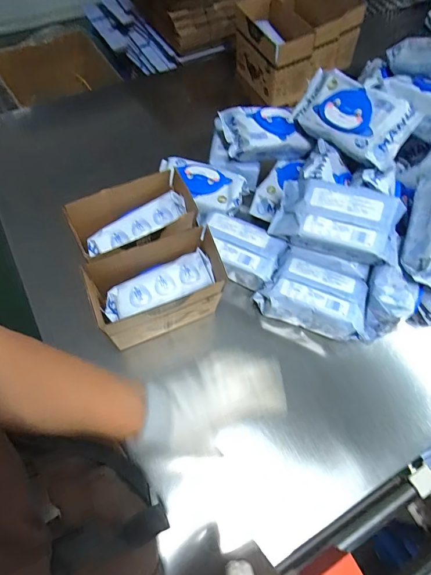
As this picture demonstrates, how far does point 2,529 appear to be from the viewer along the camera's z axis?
0.199 metres

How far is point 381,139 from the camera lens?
23.87 inches

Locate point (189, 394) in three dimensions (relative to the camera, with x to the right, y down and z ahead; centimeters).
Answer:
(-2.9, 11.7, 37.4)

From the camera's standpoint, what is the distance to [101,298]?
0.532 m

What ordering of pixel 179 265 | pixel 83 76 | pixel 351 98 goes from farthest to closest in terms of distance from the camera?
pixel 83 76 → pixel 351 98 → pixel 179 265

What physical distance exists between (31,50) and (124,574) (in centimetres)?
151.2

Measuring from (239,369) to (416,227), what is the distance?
0.421 m

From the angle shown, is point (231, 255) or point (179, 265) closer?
point (179, 265)

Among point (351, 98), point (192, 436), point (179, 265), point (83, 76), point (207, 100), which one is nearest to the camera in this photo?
point (192, 436)

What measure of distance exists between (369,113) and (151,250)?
45.2 cm

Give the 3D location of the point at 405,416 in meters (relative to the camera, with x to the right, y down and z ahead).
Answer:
(0.319, 0.216, 0.577)

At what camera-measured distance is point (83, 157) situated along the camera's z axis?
4.782 ft

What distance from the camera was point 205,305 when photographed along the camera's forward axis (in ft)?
1.886

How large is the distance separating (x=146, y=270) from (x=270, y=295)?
0.720ft

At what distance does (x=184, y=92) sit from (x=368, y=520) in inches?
48.01

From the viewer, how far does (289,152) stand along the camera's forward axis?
2.368 ft

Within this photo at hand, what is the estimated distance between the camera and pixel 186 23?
925 mm

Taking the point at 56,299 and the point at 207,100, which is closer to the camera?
the point at 56,299

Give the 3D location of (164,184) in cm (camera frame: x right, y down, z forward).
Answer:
(-8.8, -17.8, 59.5)

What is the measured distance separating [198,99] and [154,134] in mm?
242

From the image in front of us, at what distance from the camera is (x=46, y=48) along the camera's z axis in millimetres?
1191

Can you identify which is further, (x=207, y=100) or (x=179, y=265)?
(x=207, y=100)

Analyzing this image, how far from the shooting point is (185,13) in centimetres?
90.3
